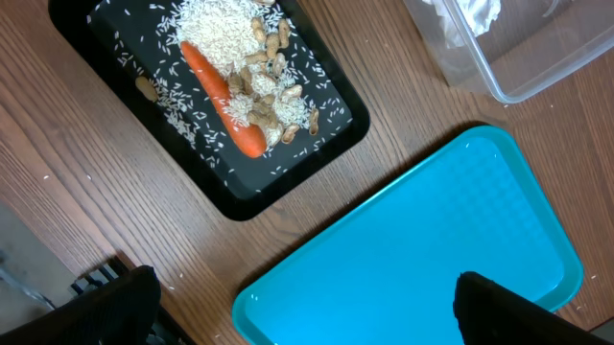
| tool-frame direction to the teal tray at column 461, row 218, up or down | down |
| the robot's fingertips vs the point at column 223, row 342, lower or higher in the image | higher |
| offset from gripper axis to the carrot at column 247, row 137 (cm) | 6.2 left, 3.7 down |
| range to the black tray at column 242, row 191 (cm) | 36.6 |
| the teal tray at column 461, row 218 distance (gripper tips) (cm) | 36.4 |
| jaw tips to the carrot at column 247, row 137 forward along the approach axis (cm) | 23.6 |
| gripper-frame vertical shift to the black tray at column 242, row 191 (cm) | 10.7 down |
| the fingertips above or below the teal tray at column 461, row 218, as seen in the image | below |
